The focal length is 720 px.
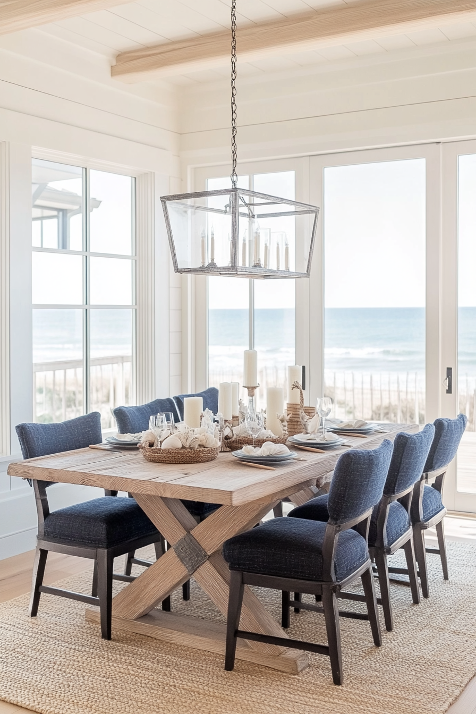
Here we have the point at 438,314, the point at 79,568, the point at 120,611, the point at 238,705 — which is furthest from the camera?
the point at 438,314

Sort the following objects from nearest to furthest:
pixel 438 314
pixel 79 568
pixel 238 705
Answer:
pixel 238 705
pixel 79 568
pixel 438 314

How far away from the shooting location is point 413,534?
127 inches

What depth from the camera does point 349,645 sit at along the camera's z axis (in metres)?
2.81

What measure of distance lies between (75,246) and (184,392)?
4.85 feet

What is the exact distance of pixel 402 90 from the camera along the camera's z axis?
182 inches

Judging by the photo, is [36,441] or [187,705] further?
[36,441]

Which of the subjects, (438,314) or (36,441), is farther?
(438,314)

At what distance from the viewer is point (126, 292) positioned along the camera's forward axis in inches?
201

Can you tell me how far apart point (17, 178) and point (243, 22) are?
1.57 meters

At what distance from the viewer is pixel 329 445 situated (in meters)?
3.10

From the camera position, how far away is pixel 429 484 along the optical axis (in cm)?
454

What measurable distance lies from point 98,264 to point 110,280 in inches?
6.3

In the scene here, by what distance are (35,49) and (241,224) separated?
6.78 ft

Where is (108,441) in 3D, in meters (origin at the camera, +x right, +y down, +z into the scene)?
(-0.58, 0.38, 3.22)

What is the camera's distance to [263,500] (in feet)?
8.44

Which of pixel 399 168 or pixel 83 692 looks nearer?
pixel 83 692

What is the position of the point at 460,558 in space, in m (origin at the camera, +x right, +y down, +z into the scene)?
(1.21, 1.09, 3.91)

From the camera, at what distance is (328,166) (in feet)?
16.3

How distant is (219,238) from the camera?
2.95 meters

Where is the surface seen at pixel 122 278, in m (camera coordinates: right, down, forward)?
(-0.81, -0.55, 5.07)

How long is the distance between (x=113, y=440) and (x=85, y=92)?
2480 mm

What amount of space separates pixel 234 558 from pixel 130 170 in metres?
3.28
